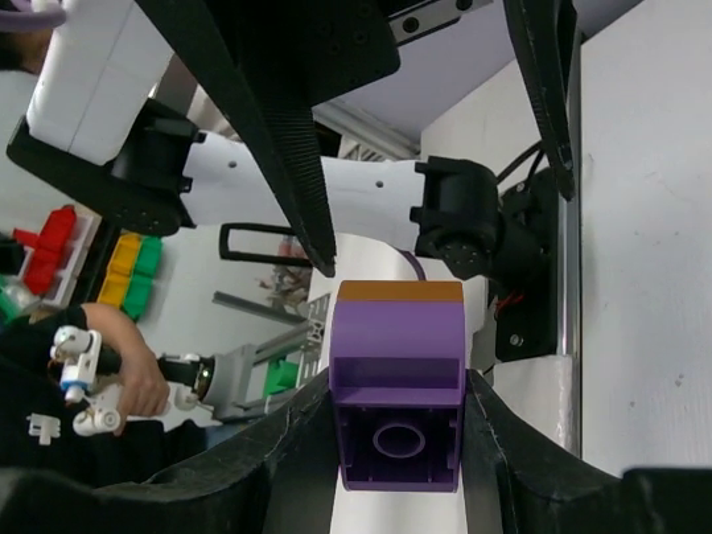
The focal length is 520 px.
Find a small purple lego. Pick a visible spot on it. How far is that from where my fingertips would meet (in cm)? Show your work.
Where the fingertips would meet: at (400, 377), depth: about 14.9 cm
Small purple lego: at (399, 331), depth: about 11.9 cm
Ahead = object depth - fingertip depth = 11.9 - 14.9 = -3.0 cm
Right of the fingertips: about 0.1 cm
Down from the fingertips: about -1.4 cm
Distance = sqrt(ahead^2 + right^2 + down^2) = sqrt((-3.0)^2 + 0.1^2 + (-1.4)^2) = 3.3 cm
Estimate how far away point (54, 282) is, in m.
2.013
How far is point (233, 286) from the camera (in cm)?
226.2
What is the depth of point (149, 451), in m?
1.026
